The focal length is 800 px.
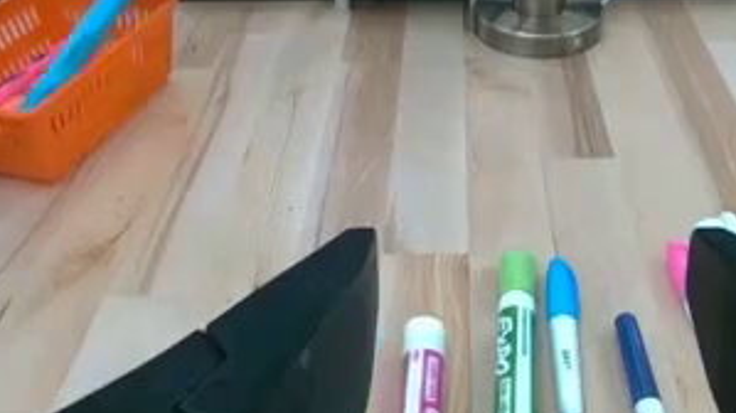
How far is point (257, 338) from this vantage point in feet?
0.249

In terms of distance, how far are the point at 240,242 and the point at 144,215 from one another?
62 mm

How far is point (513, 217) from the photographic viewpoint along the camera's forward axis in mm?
425

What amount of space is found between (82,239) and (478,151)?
22.2 centimetres

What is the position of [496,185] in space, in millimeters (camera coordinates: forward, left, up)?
(446, -73, 12)

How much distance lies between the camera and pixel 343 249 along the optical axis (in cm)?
10.0

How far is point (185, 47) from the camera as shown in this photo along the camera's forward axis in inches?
23.45

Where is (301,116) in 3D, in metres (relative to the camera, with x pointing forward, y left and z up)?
(0.515, 0.041, 0.058)

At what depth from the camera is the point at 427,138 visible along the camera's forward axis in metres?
0.485

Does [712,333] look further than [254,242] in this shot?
No

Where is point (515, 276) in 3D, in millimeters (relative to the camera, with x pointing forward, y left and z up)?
(371, -69, -33)

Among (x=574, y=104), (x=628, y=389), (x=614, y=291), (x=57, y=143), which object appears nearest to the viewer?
(x=628, y=389)

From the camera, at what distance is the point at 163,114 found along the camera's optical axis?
0.529m

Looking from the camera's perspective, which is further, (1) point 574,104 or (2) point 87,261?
(1) point 574,104

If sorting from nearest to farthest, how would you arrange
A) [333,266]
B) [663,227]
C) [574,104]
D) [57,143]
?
[333,266]
[663,227]
[57,143]
[574,104]

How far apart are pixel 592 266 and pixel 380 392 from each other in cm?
12.4

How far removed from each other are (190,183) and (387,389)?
0.187 metres

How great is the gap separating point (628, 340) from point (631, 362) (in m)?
0.012

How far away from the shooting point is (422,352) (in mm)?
348

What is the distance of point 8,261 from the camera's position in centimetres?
43.1

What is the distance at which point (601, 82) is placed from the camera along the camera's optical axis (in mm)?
521

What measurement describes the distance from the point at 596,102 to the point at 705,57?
10.5 cm
